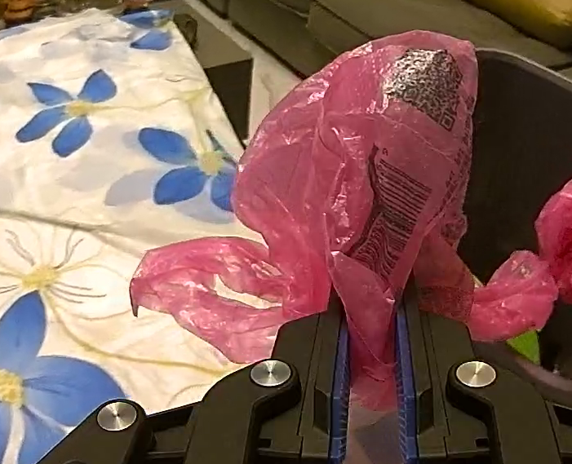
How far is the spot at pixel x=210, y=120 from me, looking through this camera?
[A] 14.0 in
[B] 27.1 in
[A]

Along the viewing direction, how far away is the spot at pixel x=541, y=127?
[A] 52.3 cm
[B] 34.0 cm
[B]

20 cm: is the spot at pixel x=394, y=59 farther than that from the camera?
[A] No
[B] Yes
[A]

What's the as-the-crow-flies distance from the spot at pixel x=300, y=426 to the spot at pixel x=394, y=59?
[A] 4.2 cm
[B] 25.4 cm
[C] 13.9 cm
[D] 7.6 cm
[D]

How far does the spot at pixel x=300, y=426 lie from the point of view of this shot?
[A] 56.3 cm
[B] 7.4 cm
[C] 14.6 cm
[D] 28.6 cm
[B]

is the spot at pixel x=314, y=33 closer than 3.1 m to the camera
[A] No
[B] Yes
[B]

